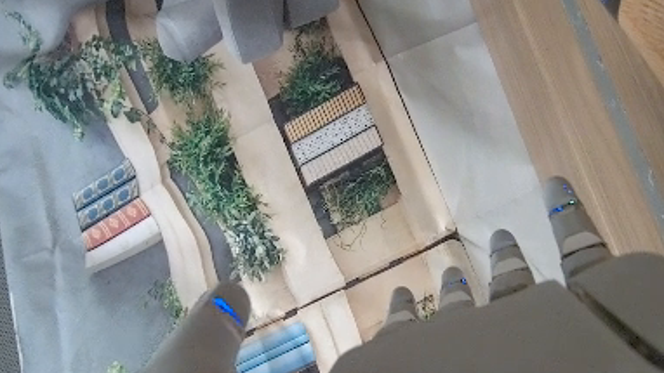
Looking at this photo, what's the depth of the spot at (508,202)? Tell me briefly. Answer: Roughly 48.0 cm.
Does the spot at (193,45) appear deeper in the image than the spot at (492,54)? Answer: Yes.
Who is nearer to the camera, the spot at (91,191) or the spot at (381,56)? Tell me briefly. Answer: The spot at (381,56) sits closer.
Find the distance between the spot at (336,188) and the camera. Tell me briefly. Answer: Its depth is about 55.1 cm.
